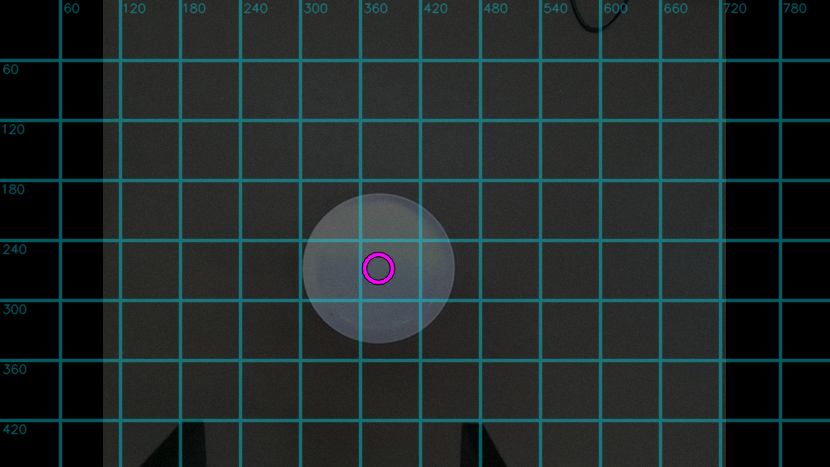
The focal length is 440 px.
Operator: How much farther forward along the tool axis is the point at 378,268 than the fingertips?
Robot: About 0.390 metres, forward only.
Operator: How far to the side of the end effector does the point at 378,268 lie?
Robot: Maybe 0.030 metres right.
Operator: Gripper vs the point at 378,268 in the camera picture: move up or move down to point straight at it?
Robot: It has to go up to point at the point at 378,268.
